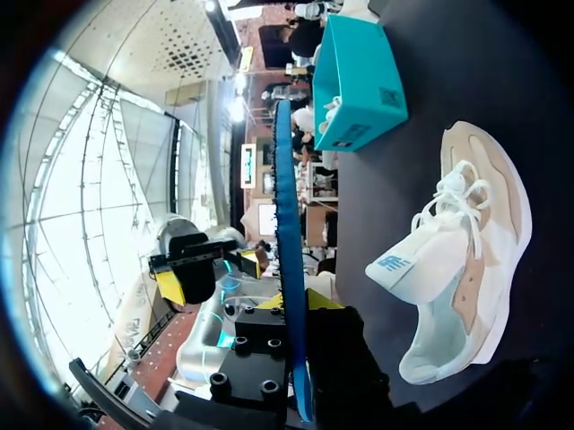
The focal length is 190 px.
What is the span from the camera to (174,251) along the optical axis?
216 mm

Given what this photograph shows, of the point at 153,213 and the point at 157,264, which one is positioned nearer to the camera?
the point at 157,264

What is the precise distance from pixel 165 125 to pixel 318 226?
586.9cm

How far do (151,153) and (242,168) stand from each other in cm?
352.5

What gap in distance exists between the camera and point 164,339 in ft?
7.63

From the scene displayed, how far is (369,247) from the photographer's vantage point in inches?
20.87

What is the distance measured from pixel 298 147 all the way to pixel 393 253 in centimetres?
275.9

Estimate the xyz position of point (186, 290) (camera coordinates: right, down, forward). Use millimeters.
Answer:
(-167, 103, 227)

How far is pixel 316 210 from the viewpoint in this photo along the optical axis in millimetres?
2732

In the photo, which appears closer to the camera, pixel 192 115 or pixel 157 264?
pixel 157 264

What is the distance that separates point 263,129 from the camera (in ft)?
20.90

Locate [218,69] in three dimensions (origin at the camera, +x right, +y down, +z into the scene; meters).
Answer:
(-2.657, -4.930, 4.245)

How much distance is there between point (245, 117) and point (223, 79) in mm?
1784

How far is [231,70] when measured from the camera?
4.61 meters

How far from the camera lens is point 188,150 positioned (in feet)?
17.70

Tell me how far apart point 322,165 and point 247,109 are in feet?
16.95

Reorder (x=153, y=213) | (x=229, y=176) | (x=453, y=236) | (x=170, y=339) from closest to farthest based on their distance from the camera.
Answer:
(x=453, y=236), (x=170, y=339), (x=153, y=213), (x=229, y=176)

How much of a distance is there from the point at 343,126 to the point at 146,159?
5.91 meters

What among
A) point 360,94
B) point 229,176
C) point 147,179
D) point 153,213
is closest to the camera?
point 360,94

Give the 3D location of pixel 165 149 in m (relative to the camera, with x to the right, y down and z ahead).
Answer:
(-4.293, -2.281, 4.595)

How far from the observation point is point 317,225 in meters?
2.76

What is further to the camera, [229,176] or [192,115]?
[229,176]

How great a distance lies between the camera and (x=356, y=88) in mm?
269
